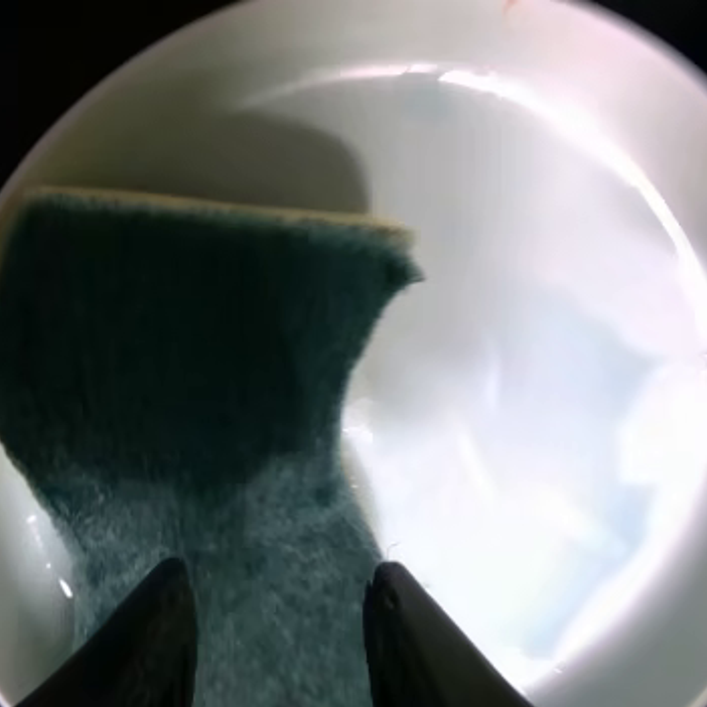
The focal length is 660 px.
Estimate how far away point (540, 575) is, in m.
0.16
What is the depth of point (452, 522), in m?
0.16
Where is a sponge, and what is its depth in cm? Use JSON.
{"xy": [184, 313], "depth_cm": 11.1}
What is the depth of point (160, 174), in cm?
13.0
